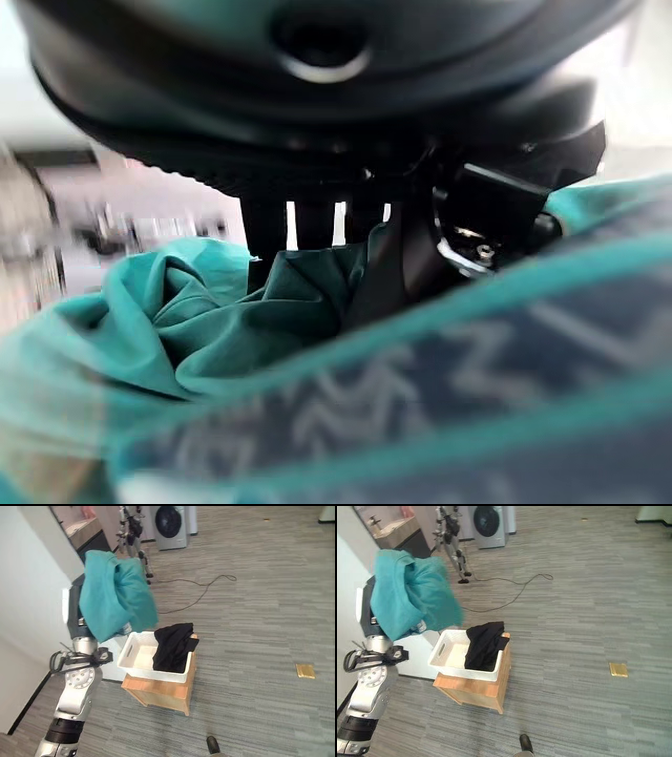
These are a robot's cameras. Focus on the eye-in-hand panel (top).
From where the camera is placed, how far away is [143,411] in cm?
8.1

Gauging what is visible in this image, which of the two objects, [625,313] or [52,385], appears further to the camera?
[52,385]

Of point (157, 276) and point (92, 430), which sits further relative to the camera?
point (157, 276)

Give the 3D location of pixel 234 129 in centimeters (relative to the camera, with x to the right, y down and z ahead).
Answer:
(-2.0, -2.3, 5.4)

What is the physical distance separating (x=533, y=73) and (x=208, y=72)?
46 millimetres

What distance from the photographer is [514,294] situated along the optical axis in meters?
0.057

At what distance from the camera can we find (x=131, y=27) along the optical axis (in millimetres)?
37

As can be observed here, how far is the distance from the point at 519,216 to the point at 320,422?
2.22 inches

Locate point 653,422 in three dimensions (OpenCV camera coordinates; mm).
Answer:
(43, 22, 45)

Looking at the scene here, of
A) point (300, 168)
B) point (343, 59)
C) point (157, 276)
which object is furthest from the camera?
point (157, 276)

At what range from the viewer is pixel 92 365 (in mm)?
91

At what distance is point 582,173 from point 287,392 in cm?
7.5

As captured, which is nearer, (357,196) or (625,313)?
(625,313)

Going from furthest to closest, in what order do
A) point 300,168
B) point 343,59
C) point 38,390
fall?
point 38,390
point 300,168
point 343,59

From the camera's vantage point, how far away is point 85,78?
0.044m

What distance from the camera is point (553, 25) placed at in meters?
0.039

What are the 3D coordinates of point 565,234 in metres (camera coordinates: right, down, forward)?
(0.048, -0.007, 0.071)

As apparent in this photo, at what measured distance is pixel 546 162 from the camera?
0.201 ft

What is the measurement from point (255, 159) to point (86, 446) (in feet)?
0.272

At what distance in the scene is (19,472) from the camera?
7.4 cm

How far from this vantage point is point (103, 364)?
91 millimetres

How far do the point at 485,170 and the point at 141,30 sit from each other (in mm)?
56
